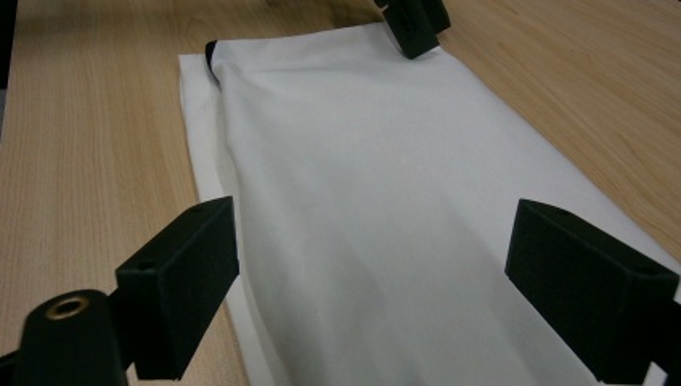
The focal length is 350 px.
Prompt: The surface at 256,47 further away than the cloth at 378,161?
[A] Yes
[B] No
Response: A

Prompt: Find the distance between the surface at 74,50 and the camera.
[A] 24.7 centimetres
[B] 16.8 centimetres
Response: A

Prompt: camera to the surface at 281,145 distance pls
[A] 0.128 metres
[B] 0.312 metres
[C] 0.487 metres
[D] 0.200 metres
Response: D

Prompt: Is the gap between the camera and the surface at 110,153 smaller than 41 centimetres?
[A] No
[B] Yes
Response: B

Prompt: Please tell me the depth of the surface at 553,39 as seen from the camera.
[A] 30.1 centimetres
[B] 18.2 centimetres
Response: A

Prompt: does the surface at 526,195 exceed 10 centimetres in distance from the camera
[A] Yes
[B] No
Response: A

